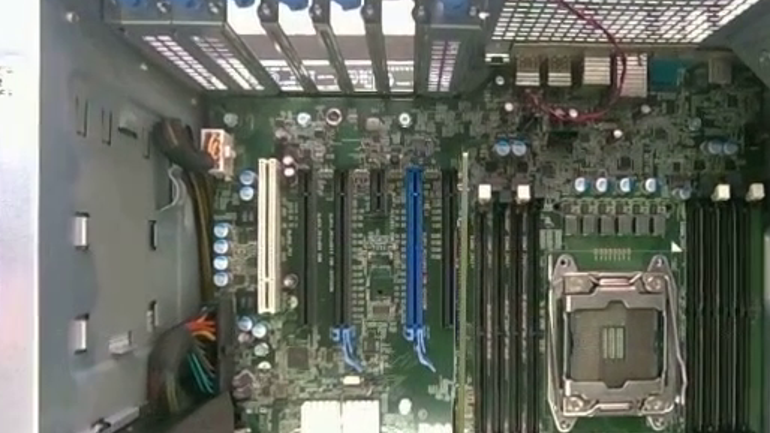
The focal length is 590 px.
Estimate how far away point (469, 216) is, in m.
0.341
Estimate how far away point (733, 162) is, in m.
0.348
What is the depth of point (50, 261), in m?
0.200
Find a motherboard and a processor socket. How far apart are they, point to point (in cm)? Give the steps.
Motherboard: pixel (578, 342), depth ≈ 34.2 cm
Processor socket: pixel (616, 363), depth ≈ 34.2 cm
Difference in the image plane ≈ 2.5 cm
Depth difference = 34.2 - 34.2 = 0.0 cm
Distance = sqrt(difference in the image plane^2 + depth difference^2) = sqrt(2.5^2 + 0.0^2) = 2.5 cm
